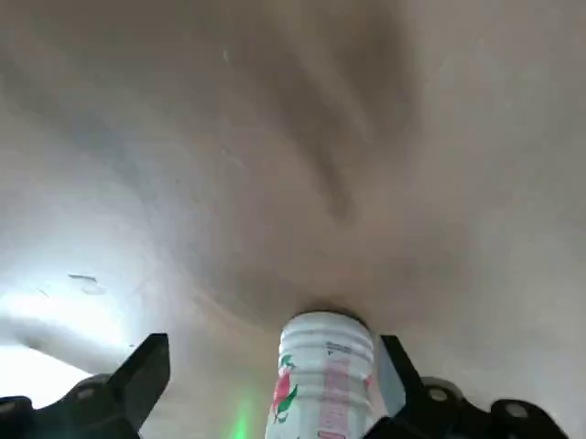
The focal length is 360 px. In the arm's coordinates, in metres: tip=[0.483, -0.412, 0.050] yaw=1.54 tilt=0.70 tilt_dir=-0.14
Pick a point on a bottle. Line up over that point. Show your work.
Bottle: at (326, 349)
Spot straight below the gripper: (290, 241)
Gap right in the image ≈ 0.024 m
Gap up in the image ≈ -0.066 m
Image right, in the arm's axes = (cos(yaw), sin(yaw)) = (cos(1.54), sin(1.54)) = (0.031, 1.000)
Image up, in the arm's axes = (-sin(yaw), cos(yaw)) = (-1.000, 0.031)
Move = gap right × image right + gap up × image up = 0.024 × (0.031, 1.000) + (-0.066) × (-1.000, 0.031) = (0.067, 0.022) m
New position = tip + move = (0.483, -0.412) + (0.067, 0.022) = (0.550, -0.390) m
Distance to move = √(0.067² + 0.022²) = 0.071 m
Lined up before the move (within 0.02 m)? 0.071 ≥ 0.02, so no
